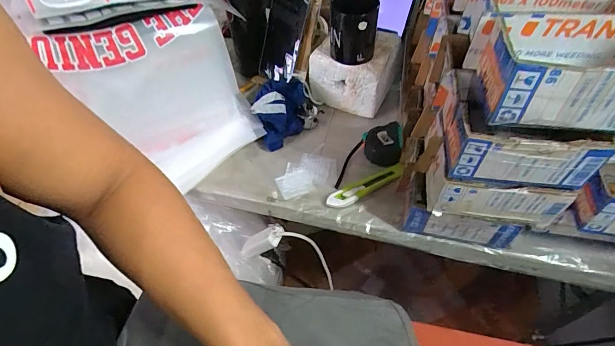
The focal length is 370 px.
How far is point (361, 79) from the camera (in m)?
0.690
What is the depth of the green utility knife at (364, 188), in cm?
64.2
